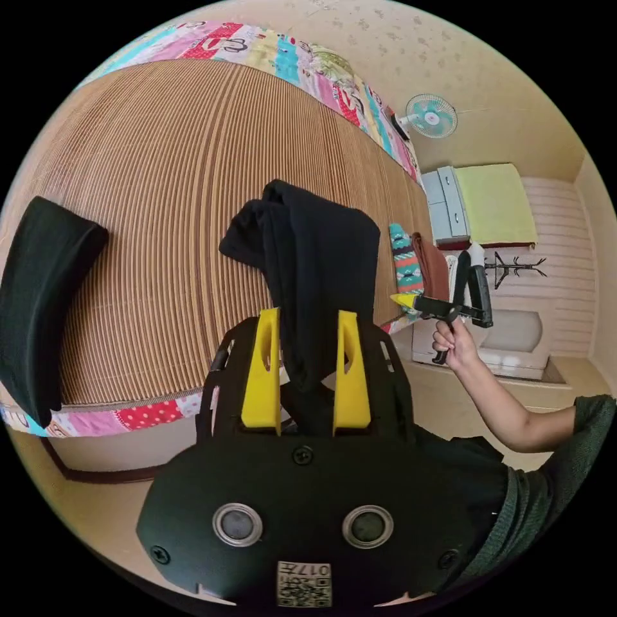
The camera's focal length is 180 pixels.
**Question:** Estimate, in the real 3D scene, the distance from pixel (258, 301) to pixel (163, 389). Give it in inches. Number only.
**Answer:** 6.3

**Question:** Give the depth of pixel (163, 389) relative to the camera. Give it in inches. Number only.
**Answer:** 6.1

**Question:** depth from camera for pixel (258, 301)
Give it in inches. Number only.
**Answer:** 8.7

